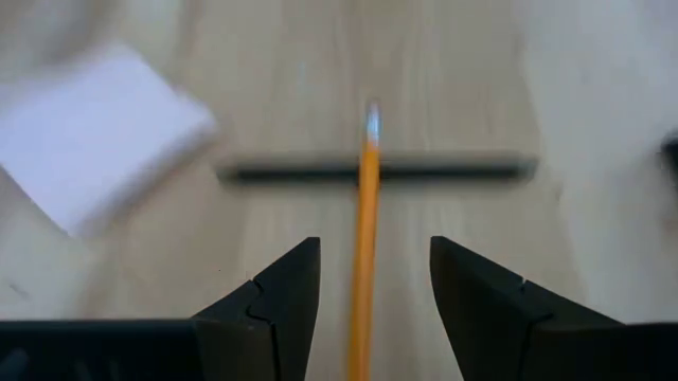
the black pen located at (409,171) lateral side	right
